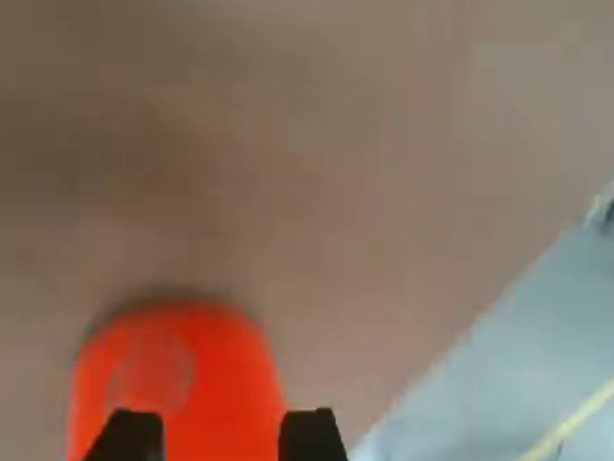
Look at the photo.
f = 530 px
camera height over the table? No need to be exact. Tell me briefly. It's 35 cm up.
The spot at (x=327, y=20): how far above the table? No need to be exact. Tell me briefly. It's 0 cm up.
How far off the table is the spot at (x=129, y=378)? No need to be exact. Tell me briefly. It's 8 cm up.
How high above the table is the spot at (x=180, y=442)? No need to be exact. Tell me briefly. Its height is 15 cm.
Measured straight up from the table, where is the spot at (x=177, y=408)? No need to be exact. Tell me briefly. Its height is 12 cm.
